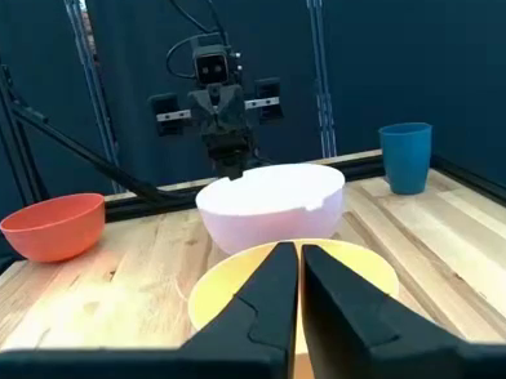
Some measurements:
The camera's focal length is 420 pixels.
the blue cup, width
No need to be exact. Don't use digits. Seven centimetres.
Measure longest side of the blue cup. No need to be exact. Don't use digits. Eleven centimetres.
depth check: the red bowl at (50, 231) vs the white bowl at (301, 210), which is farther The red bowl.
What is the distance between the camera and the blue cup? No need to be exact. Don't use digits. Sixty-three centimetres.
